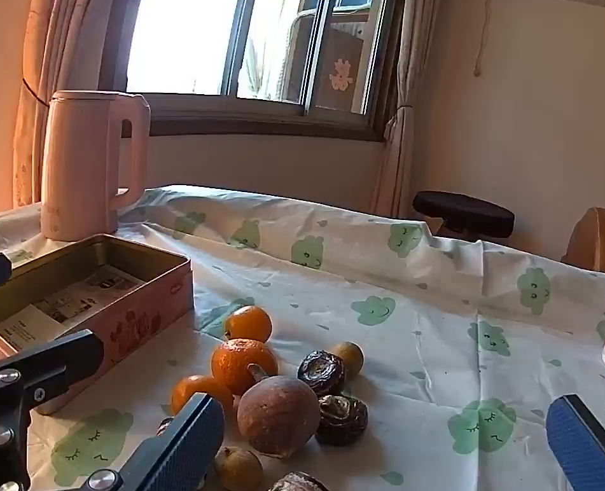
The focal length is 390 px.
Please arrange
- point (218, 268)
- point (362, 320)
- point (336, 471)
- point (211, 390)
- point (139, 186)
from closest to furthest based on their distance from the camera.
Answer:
point (336, 471), point (211, 390), point (362, 320), point (218, 268), point (139, 186)

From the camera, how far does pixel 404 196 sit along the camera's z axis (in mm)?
2484

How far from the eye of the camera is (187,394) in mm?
220

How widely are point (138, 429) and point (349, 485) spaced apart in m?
0.136

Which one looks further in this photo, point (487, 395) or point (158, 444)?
point (487, 395)

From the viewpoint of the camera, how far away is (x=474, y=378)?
11.28 inches

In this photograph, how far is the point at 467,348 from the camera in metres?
0.328

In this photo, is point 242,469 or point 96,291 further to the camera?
point 96,291

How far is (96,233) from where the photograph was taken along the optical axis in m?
0.536

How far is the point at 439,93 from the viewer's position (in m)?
2.449

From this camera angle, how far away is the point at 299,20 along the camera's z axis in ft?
5.863

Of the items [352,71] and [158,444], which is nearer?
[158,444]

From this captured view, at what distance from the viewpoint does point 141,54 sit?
4.080ft

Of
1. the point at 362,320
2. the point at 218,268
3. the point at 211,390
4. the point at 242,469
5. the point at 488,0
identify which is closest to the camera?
the point at 242,469

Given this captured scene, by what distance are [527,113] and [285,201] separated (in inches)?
87.77

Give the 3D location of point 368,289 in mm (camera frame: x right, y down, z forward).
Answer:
(76, 50, 444)

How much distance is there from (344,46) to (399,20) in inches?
18.13

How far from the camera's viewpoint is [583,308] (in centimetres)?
37.9

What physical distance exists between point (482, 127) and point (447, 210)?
76.5 cm

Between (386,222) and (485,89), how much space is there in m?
2.268

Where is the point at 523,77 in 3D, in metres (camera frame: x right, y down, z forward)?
(1.348, -1.135, 2.059)

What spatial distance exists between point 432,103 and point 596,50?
1.204 metres

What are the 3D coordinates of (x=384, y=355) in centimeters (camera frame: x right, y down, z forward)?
(6.9, 9.4, 31.9)
